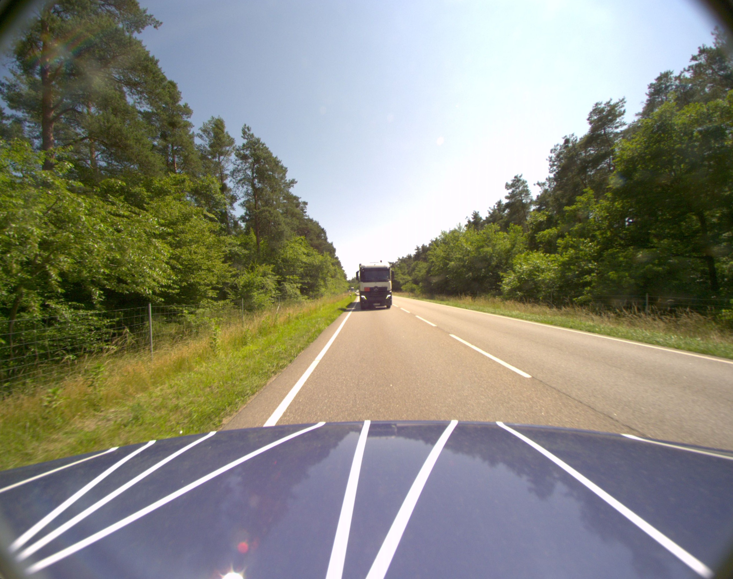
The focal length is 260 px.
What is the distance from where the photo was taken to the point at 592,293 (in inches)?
569

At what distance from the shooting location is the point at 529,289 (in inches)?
769

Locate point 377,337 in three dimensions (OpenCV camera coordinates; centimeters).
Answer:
(32, 157, 908)

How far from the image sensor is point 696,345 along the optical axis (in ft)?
22.6

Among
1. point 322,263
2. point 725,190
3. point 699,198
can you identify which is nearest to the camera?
point 725,190

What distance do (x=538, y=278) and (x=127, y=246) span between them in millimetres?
21522

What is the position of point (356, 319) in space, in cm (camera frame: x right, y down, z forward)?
(-64, 152, 1454)

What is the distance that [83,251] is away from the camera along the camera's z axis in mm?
5389

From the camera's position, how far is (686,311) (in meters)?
11.0

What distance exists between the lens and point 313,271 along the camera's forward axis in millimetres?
38797

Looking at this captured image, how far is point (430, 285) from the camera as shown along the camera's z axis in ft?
159

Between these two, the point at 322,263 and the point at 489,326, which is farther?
the point at 322,263

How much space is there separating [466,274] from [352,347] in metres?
26.1

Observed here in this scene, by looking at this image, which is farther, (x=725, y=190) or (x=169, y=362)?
(x=725, y=190)

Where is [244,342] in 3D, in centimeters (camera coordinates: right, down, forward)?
(-364, 148, 757)

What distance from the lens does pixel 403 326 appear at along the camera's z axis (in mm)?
11414

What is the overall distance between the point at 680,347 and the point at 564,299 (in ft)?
38.0

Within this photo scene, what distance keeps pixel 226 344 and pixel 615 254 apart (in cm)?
2463

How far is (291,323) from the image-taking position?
12.3 meters

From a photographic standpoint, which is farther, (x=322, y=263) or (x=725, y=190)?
(x=322, y=263)

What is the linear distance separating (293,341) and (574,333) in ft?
30.6

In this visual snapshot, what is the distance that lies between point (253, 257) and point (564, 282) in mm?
28515

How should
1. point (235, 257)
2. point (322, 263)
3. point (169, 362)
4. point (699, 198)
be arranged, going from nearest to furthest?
point (169, 362), point (699, 198), point (235, 257), point (322, 263)
